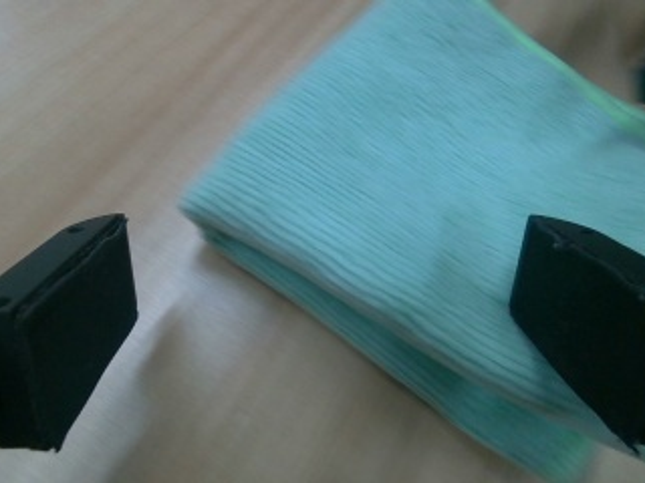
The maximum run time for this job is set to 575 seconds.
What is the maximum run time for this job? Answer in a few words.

575 seconds

Find the real distance, not the image one, between the cloth seen at [476, 212] and the spot at pixel [226, 385].

3.2 in

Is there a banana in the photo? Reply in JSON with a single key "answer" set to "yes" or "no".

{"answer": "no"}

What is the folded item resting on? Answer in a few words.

A light brown tabletop-like surface

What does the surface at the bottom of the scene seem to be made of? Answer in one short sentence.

It seems to be made of wood or something with a wood-like finish.

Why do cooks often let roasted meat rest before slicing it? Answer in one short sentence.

Resting helps the meat keep more of its juices when it is cut.

Estimate the camera's range to the cloth seen at [476, 212].

4.6 in

